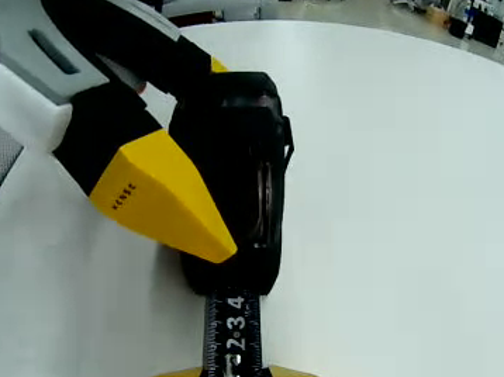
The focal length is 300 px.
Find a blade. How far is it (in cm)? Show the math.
Pixel: (235, 329)
Edge pixels: (206, 341), (261, 341)
Span in pixels = 261 - 206 = 55 px
Actual span ~ 2.3 cm
Distance from the camera = focal length * actual span / span in pixels = 300 * 2.3 / 55 = 12.5 cm
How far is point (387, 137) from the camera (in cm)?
20.8
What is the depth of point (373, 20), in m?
2.704
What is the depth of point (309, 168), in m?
0.192
